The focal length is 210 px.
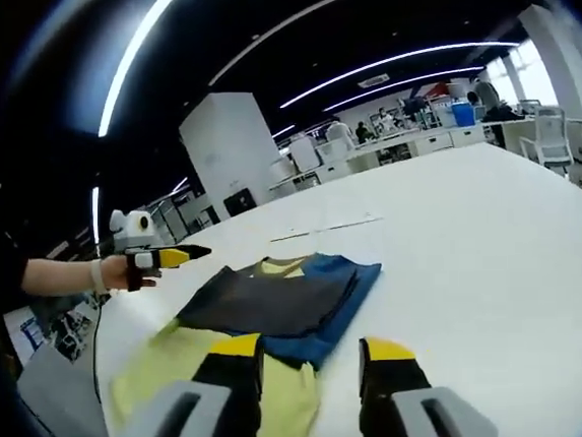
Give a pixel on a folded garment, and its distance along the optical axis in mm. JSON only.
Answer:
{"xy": [266, 303], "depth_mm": 271}

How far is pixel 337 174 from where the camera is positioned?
227.3 centimetres

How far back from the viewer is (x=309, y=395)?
120 mm

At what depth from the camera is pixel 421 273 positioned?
0.195m

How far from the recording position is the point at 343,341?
165 millimetres

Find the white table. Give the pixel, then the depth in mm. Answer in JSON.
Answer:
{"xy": [479, 242], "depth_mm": 181}

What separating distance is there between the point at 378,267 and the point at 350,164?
7.367 ft

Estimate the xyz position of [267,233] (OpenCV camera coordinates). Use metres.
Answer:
(-0.070, 0.044, 0.639)

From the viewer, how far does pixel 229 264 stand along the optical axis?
0.526 m

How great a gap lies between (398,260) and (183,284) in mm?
562

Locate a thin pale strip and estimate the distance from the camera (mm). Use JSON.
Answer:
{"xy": [330, 228], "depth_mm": 449}

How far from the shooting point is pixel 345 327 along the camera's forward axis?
6.97 inches

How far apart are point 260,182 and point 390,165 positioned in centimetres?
240.9

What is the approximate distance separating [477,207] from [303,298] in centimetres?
30.4

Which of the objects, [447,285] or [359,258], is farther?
[359,258]

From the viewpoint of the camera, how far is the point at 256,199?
9.758ft

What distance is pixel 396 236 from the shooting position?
0.966ft

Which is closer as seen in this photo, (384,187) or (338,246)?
(338,246)

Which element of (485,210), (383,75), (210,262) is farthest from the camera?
(383,75)

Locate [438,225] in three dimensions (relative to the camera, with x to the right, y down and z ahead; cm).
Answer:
(21.6, 0.5, 26.3)
